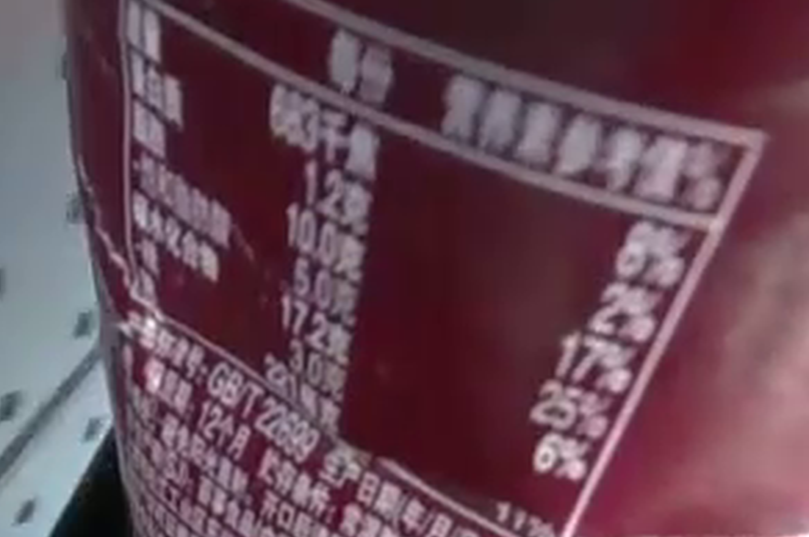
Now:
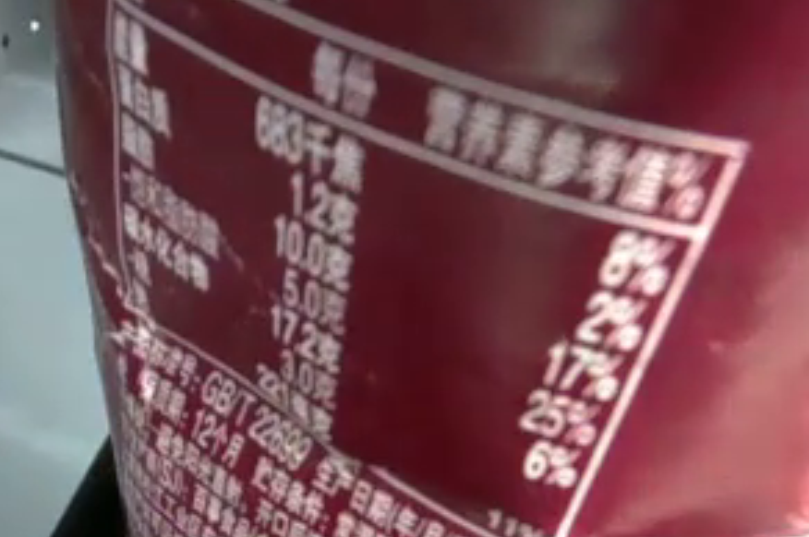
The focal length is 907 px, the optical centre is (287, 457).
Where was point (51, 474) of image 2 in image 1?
out of view
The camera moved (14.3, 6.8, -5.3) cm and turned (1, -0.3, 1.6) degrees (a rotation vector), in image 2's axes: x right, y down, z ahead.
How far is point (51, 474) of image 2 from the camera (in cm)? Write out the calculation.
Same point in image 1: out of view, so can't triangulate
Depth ≈ 22.9 cm
